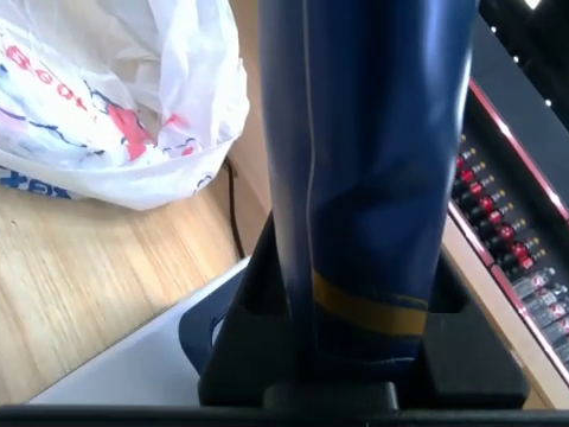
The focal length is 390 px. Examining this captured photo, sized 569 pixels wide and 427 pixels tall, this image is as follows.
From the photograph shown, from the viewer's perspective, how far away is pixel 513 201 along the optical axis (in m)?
1.694

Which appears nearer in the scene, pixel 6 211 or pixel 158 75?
pixel 6 211

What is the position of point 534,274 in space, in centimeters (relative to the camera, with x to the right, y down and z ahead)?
(112.9, 27.7, 166.8)

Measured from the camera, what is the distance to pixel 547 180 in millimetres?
1702

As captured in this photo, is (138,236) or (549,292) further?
(549,292)

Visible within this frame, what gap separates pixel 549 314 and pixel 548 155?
72.9 cm

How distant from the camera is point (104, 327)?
18.8 cm

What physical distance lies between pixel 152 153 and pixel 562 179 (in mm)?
1993

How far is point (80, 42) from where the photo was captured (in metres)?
0.340

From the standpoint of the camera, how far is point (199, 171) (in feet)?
0.898

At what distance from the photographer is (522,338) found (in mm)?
330

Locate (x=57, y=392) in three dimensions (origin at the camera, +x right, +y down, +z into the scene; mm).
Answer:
(-70, 55, 125)

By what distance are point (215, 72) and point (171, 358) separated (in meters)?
0.284

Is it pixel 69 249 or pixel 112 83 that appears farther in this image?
pixel 112 83

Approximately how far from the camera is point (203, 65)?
1.149 feet

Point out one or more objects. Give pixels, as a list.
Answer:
- blue packet (363, 154)

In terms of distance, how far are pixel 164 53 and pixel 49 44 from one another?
0.085 metres

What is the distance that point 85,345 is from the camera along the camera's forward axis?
17.4 cm
